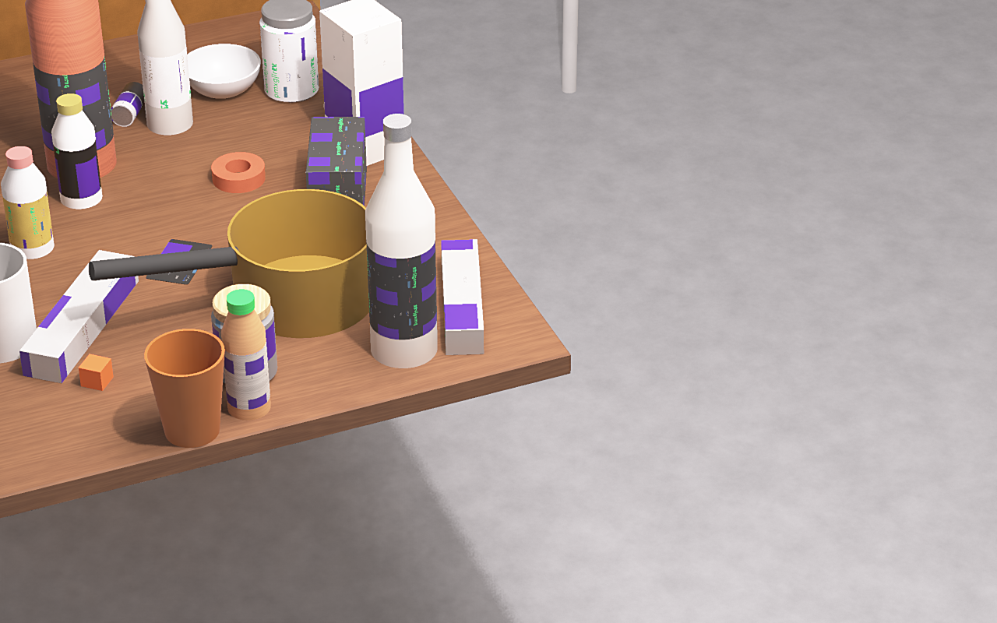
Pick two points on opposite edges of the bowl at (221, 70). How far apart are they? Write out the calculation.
Real size ≈ 9.5 cm
Opposite edges: (188, 74), (259, 67)
Apparent size = sqrt((259 - 188)^2 + (74 - 67)^2) = 71 px
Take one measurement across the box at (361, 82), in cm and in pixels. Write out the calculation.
Real size ≈ 10.3 cm
Opposite edges: (323, 84), (402, 80)
Apparent size = sqrt((402 - 323)^2 + (84 - 80)^2) = 79 px
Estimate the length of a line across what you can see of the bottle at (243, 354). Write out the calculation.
Real size ≈ 4.5 cm
Opposite edges: (224, 356), (266, 352)
Apparent size = sqrt((266 - 224)^2 + (356 - 352)^2) = 42 px
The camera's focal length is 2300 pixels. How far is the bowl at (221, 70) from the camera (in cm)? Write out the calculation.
Depth = focal length * real size / apparent size = 2300 * 9.5 / 71 = 307.7 cm
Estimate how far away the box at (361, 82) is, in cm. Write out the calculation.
Depth = focal length * real size / apparent size = 2300 * 10.3 / 79 = 299.9 cm
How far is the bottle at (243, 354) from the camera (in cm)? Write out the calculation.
Depth = focal length * real size / apparent size = 2300 * 4.5 / 42 = 246.4 cm
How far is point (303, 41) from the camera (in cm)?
300.8
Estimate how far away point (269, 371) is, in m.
2.56
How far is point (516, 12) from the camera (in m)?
4.66
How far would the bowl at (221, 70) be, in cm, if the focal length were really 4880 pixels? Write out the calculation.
Depth = focal length * real size / apparent size = 4880 * 9.5 / 71 = 653.0 cm
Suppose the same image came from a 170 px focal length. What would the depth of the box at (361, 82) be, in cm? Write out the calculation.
Depth = focal length * real size / apparent size = 170 * 10.3 / 79 = 22.2 cm
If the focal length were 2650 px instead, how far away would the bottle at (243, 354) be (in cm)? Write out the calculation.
Depth = focal length * real size / apparent size = 2650 * 4.5 / 42 = 283.9 cm
